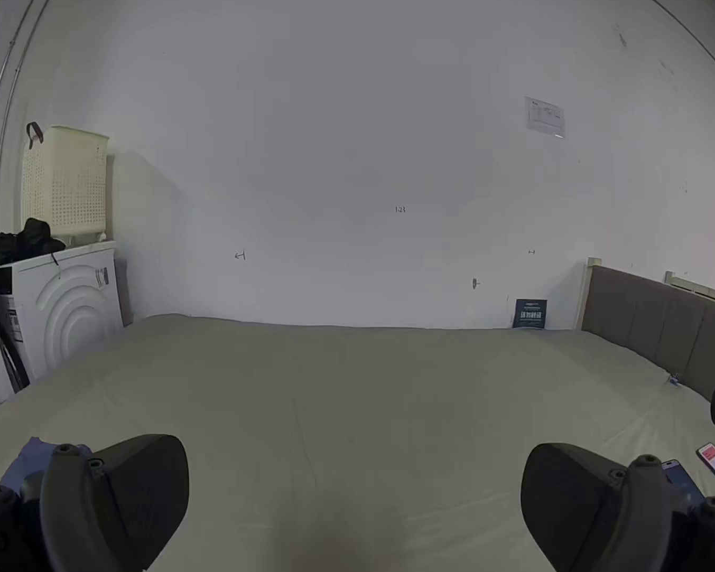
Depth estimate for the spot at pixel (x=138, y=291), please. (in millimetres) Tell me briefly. Close to 1196 mm.
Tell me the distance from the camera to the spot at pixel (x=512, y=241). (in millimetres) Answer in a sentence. That's 1180 mm.
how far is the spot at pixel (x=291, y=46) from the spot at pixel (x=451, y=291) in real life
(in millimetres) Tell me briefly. approx 1255 mm
